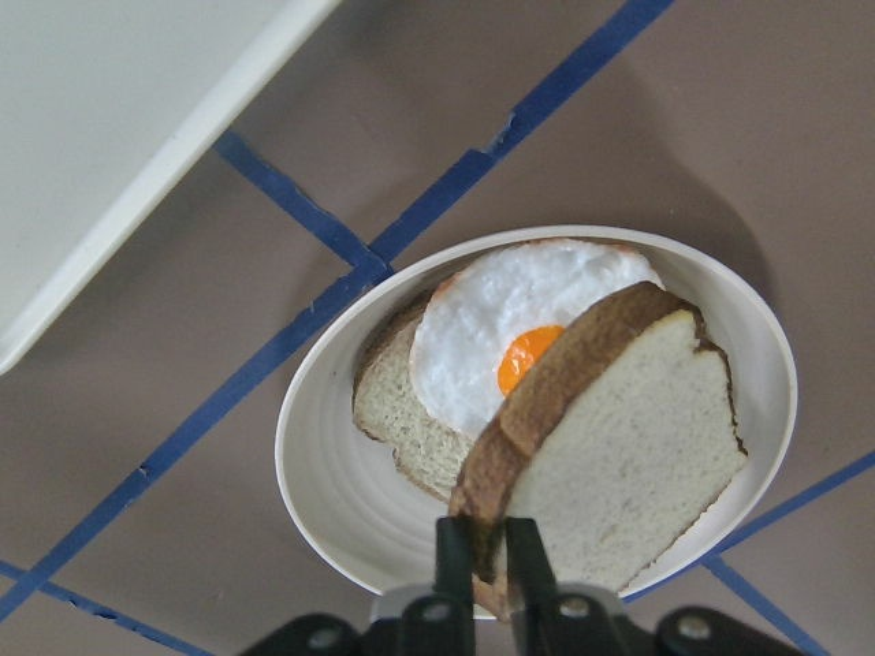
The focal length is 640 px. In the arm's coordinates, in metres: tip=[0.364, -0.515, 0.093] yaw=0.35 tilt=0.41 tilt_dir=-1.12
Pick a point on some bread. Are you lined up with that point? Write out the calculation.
Bread: pixel (429, 451)
Going straight down, the gripper lands at: (464, 391)
Error right in the picture ≈ -0.013 m
Error up in the picture ≈ -0.035 m
Picture right, in the arm's axes = (cos(yaw), sin(yaw)) = (cos(0.35), sin(0.35)) = (0.939, 0.343)
Picture up, in the arm's axes = (-sin(yaw), cos(yaw)) = (-0.343, 0.939)
Move = error right × picture right + error up × picture up = -0.013 × (0.939, 0.343) + (-0.035) × (-0.343, 0.939) = (0.000, -0.037) m
Target = tip + move = (0.364, -0.515) + (0.000, -0.037) = (0.364, -0.552) m
Length of the move = √(0.000² + (-0.037)²) = 0.037 m
Lined up (within 0.02 m)? 0.037 ≥ 0.02, so no
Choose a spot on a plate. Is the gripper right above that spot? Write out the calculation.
Plate: pixel (357, 511)
Going straight down, the gripper lands at: (464, 391)
Error right in the picture ≈ -0.045 m
Error up in the picture ≈ -0.075 m
Picture right, in the arm's axes = (cos(yaw), sin(yaw)) = (cos(0.35), sin(0.35)) = (0.939, 0.343)
Picture up, in the arm's axes = (-sin(yaw), cos(yaw)) = (-0.343, 0.939)
Move = error right × picture right + error up × picture up = -0.045 × (0.939, 0.343) + (-0.075) × (-0.343, 0.939) = (-0.017, -0.086) m
Target = tip + move = (0.364, -0.515) + (-0.017, -0.086) = (0.347, -0.601) m
Length of the move = √((-0.017)² + (-0.086)²) = 0.088 m
Lined up (within 0.02 m)? 0.088 ≥ 0.02, so no
